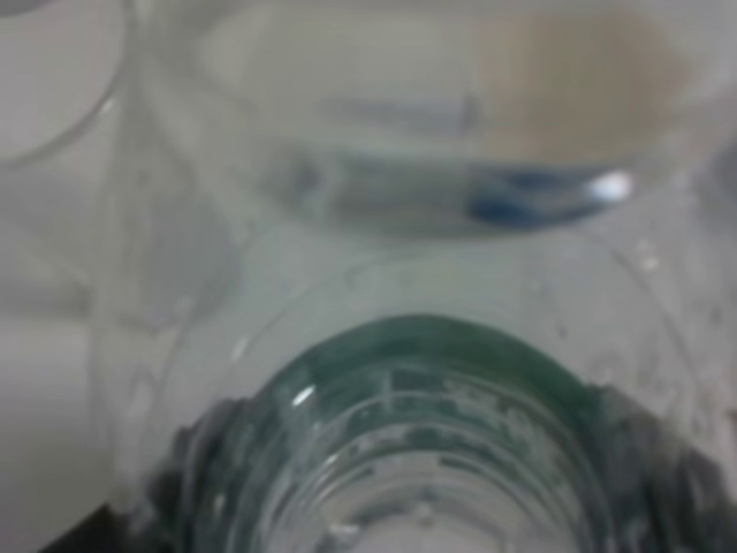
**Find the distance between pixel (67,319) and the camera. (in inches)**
9.4 inches

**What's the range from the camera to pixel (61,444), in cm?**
22.6 centimeters

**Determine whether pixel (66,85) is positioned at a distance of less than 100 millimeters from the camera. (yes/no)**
No

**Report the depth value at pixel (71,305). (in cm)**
24.1 centimeters

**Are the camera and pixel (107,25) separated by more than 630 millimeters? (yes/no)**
No

